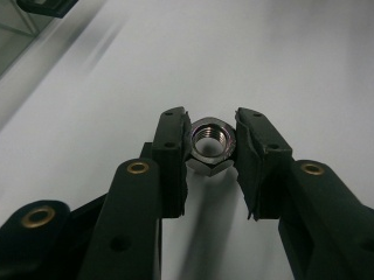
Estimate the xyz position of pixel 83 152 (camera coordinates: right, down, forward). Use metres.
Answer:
(-0.048, 0.006, 0.118)

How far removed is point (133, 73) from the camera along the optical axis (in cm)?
14.0

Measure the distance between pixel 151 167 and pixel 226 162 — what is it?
0.105 feet

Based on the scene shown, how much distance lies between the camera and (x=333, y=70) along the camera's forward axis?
14.2 centimetres

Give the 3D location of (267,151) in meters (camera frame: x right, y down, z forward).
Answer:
(0.023, 0.003, 0.072)

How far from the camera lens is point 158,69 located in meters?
0.14

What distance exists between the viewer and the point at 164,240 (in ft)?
0.33

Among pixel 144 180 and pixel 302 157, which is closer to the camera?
pixel 144 180

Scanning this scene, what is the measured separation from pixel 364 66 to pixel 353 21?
4.0 centimetres

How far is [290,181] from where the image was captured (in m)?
0.07

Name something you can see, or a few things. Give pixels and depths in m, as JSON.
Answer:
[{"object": "steel hex nut", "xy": [211, 143], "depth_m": 0.111}]

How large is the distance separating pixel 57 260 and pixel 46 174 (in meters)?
0.07

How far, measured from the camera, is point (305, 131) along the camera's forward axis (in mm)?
124

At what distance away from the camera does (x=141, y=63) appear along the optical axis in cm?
14.3

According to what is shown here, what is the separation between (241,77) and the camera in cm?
13.9

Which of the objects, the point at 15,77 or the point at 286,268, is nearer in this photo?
the point at 286,268

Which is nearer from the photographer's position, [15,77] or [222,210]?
[222,210]

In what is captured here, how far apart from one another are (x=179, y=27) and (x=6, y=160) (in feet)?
0.39
